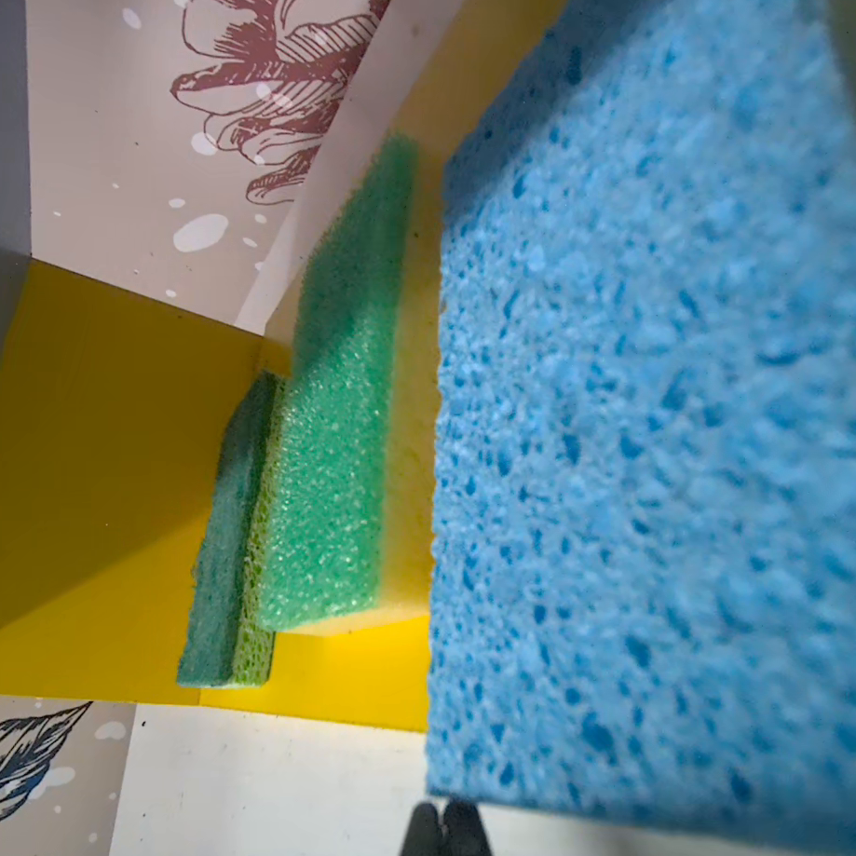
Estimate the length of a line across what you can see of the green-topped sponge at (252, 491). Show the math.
Real span ≈ 11.3 cm
Edge pixels: (220, 687), (272, 374)
Apparent span = √((272 − 220)² + (687 − 374)²) = 317 px
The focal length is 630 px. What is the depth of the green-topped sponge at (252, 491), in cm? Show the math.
Depth = focal length × real span / apparent span = 630 × 11.3 / 317 = 22.5 cm
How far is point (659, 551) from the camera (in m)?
0.067
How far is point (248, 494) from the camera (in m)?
0.238
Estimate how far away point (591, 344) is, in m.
0.083
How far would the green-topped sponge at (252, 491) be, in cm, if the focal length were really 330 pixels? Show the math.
Depth = focal length × real span / apparent span = 330 × 11.3 / 317 = 11.8 cm
